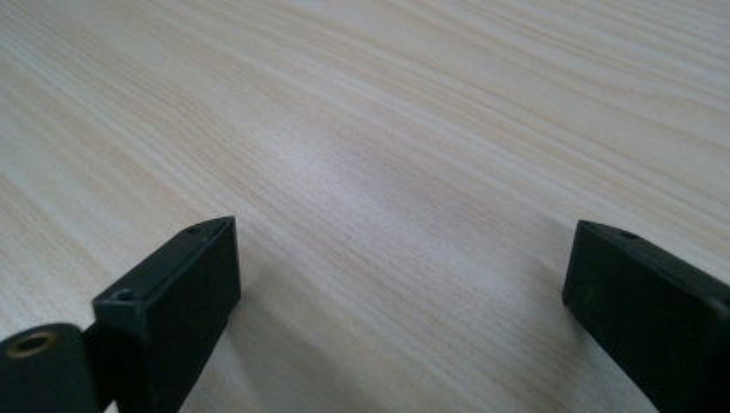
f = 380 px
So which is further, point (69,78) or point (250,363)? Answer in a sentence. For point (69,78) versus point (250,363), the deeper object is point (69,78).
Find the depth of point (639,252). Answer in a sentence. The distance from the camera to point (639,252) is 6.9 centimetres.
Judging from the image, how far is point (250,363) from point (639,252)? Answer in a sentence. Going straight from point (250,363) to point (639,252) covers 9.1 centimetres.
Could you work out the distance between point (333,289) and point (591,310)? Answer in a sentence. The estimated distance from point (591,310) to point (333,289) is 6.2 centimetres.
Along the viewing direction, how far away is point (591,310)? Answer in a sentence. Point (591,310) sits 8.0 centimetres from the camera.
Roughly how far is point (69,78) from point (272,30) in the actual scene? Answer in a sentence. The distance separating point (69,78) and point (272,30) is roughly 7.9 centimetres.
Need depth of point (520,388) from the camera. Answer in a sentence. The range from the camera to point (520,388) is 9.3 centimetres.
